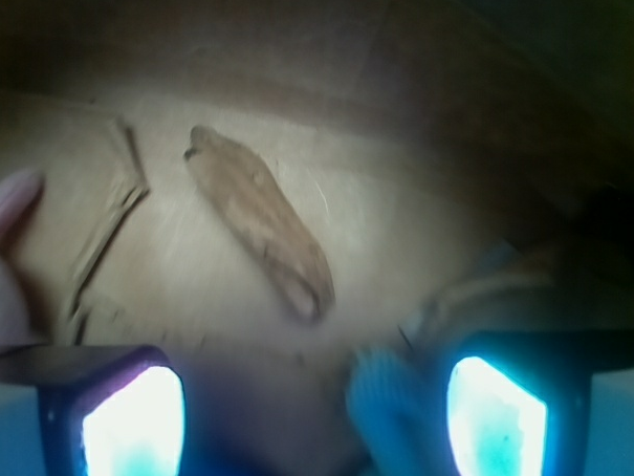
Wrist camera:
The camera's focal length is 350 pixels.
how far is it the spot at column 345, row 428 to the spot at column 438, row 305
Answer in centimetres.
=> 4.7
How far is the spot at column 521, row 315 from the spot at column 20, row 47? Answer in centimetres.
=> 17.5
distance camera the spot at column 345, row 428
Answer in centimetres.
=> 10.1
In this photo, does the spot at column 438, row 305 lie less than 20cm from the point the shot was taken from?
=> yes
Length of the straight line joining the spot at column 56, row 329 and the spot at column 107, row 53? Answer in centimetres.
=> 8.4
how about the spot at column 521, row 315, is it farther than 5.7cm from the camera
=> yes
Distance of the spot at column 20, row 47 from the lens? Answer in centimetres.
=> 9.3
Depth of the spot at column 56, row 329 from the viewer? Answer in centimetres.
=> 9.2
